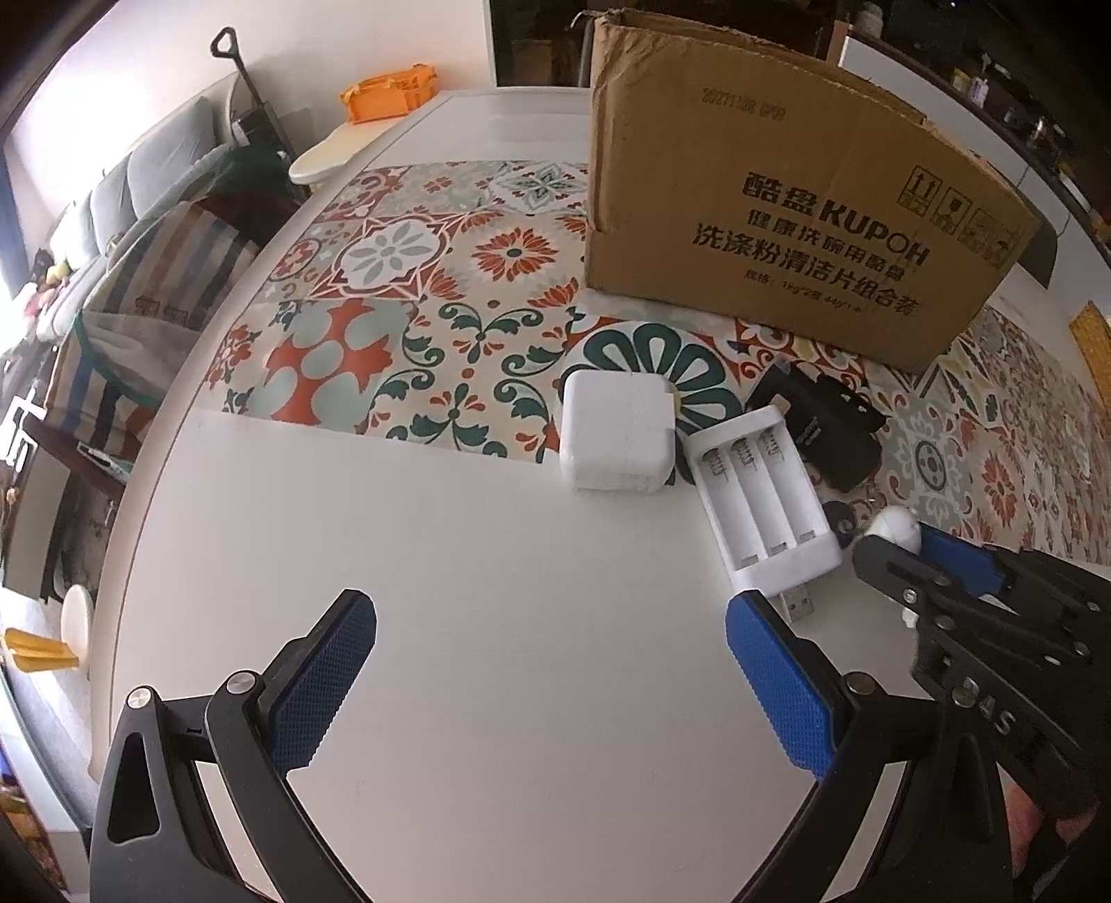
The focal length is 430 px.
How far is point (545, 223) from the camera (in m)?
0.262
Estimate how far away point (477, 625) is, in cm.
16.1
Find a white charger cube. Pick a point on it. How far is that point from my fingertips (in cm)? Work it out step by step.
Where the fingertips would meet: at (550, 583), depth: about 13.1 cm
White charger cube: at (619, 418), depth: about 16.2 cm
Ahead = object depth - fingertip depth = 16.2 - 13.1 = 3.1 cm
Right of the fingertips: about 2.6 cm
Down from the fingertips: about -5.5 cm
Straight-line distance = sqrt(ahead^2 + right^2 + down^2) = sqrt(3.1^2 + 2.6^2 + (-5.5)^2) = 6.8 cm
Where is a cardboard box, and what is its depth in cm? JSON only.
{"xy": [762, 183], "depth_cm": 13.6}
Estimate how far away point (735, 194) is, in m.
0.145
